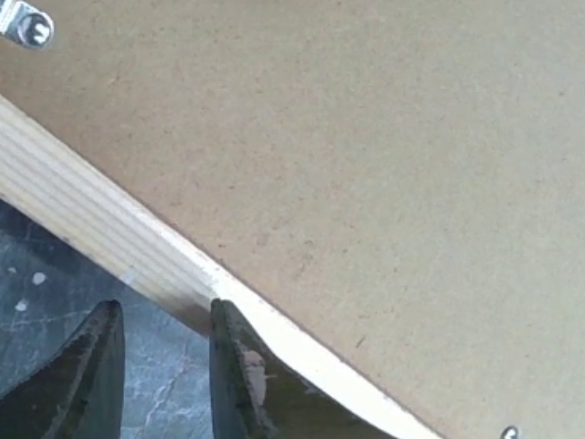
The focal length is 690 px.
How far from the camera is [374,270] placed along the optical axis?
0.624ft

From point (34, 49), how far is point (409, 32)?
95 millimetres

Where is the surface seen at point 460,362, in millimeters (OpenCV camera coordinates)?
(49, 43, 217)

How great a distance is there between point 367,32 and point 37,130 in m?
0.086

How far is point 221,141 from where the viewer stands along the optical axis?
0.512 ft

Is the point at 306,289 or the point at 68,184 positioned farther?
the point at 306,289

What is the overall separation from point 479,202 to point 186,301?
9.8 cm

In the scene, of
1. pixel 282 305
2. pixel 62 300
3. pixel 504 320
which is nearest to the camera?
pixel 62 300

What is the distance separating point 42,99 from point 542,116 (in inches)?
5.75

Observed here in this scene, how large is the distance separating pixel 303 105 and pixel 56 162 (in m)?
0.064

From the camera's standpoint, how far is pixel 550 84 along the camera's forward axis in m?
0.212

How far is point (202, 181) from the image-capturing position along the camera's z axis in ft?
0.509

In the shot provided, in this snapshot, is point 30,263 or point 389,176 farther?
point 389,176

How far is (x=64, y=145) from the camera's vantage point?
130 mm

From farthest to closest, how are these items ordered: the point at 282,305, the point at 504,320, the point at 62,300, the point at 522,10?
the point at 504,320
the point at 522,10
the point at 282,305
the point at 62,300

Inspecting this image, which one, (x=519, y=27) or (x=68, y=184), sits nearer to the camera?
(x=68, y=184)

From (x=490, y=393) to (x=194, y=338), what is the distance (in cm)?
10.6

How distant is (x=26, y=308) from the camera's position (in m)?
0.146

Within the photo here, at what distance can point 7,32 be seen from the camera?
12.3cm

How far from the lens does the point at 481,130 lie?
20.0cm

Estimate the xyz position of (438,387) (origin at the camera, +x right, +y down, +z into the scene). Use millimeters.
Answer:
(42, 50, 215)

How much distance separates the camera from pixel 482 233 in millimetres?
210

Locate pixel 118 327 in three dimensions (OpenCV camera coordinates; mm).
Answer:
(-33, 20, 125)
